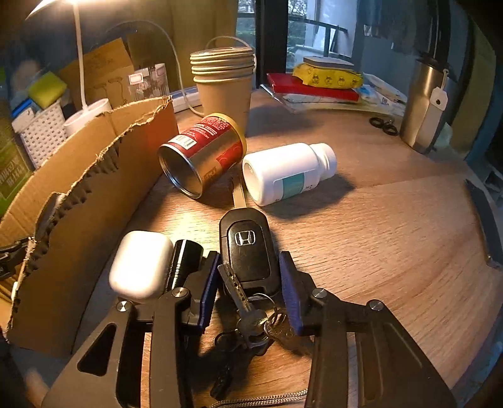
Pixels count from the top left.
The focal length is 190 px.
At what distance from the camera does the red tin can appear? (in inches) Number only.
5.4
is the white pill bottle thinner than 3in across
Yes
Give a pixel on a black Honda car key, and its distance along the optical axis in inches.
(247,251), 4.6in
